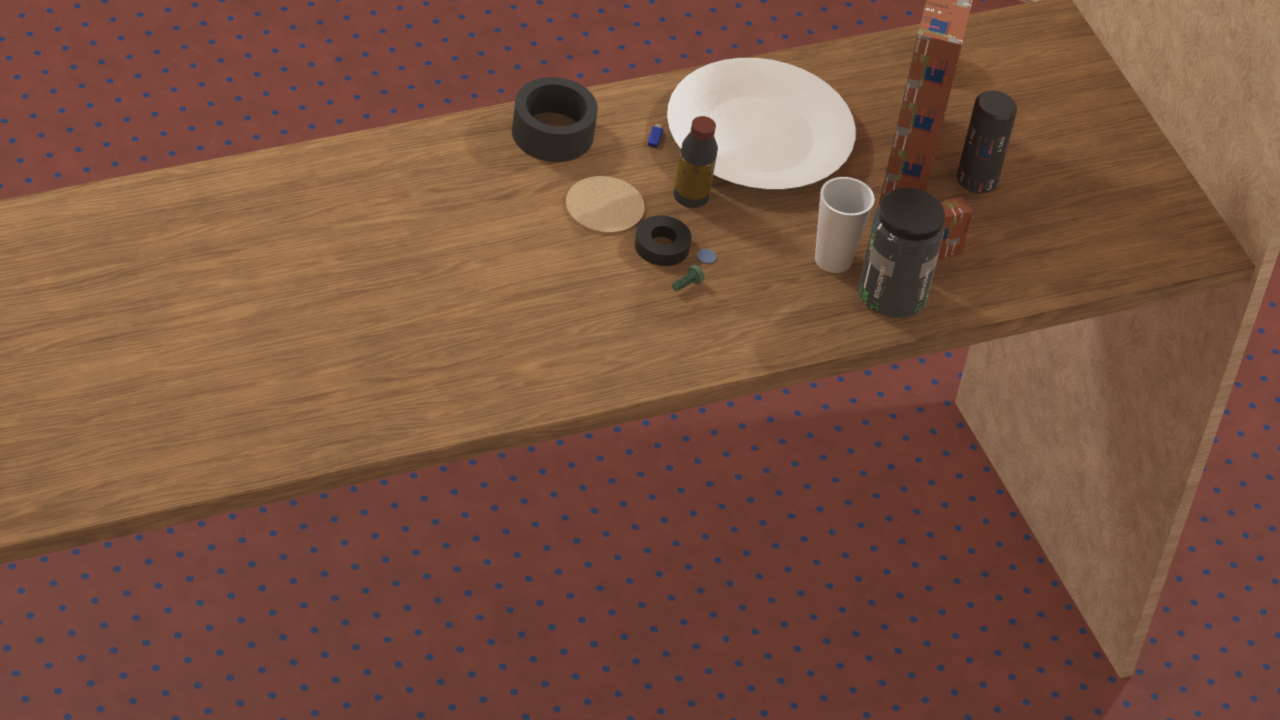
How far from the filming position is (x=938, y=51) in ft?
14.236

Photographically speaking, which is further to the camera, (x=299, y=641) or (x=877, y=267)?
(x=299, y=641)

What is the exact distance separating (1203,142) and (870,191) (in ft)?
1.591

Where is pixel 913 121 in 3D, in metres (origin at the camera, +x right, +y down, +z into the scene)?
(0.331, -0.289, 4.425)

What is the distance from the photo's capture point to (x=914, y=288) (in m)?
4.381

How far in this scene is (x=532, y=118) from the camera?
14.816 feet

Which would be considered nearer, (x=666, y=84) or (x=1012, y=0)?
(x=666, y=84)

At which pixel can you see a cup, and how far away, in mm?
(841, 222), 4387 mm

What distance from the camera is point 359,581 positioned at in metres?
5.105

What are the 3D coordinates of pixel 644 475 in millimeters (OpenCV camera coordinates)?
(7, 167, 5301)

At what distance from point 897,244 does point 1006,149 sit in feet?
0.969

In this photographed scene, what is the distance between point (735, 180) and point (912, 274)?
11.31 inches

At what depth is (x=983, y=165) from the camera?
4.547 m

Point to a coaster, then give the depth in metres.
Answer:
[605,205], 4.489 metres

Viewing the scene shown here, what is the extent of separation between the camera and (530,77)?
5852 millimetres

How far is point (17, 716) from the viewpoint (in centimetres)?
488.0

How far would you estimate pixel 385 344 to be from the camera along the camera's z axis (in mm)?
4294

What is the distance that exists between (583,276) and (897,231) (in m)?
0.386

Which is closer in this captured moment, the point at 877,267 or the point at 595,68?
the point at 877,267
